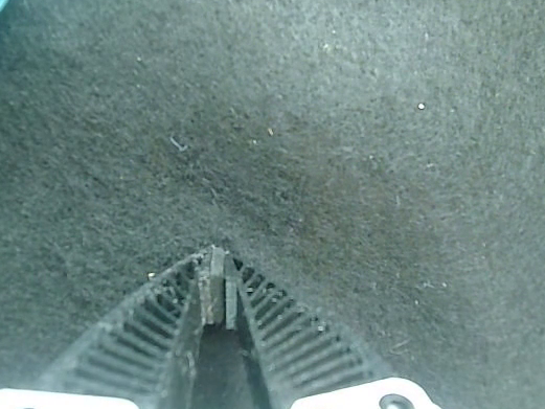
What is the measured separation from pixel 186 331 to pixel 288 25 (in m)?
0.083

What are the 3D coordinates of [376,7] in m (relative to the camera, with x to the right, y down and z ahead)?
(0.029, -0.054, 0.131)

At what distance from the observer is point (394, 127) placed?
134mm

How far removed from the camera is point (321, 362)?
9.0 centimetres

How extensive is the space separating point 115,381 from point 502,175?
4.53 inches

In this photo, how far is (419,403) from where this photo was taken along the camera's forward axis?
0.079 meters

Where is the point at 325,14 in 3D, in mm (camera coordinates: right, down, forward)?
(15, -52, 129)

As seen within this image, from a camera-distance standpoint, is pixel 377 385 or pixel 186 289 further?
pixel 186 289

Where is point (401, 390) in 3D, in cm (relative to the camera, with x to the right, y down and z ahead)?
(2.1, 3.0, 8.0)

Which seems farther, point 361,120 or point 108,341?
point 361,120

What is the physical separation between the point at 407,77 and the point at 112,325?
99 millimetres

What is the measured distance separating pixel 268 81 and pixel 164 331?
7.1 cm

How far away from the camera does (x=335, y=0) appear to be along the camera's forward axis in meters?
0.129

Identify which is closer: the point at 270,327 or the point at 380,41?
the point at 270,327

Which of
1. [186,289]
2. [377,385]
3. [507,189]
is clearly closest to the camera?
[377,385]

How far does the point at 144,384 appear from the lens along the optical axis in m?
0.081

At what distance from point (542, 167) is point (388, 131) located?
46 mm

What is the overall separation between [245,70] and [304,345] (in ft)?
0.239

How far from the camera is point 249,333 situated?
0.321 ft

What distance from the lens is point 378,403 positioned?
0.078 metres

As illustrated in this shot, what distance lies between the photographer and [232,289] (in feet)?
0.374

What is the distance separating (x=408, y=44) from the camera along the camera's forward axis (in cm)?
13.3

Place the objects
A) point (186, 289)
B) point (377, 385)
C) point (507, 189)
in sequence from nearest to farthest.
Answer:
point (377, 385)
point (186, 289)
point (507, 189)
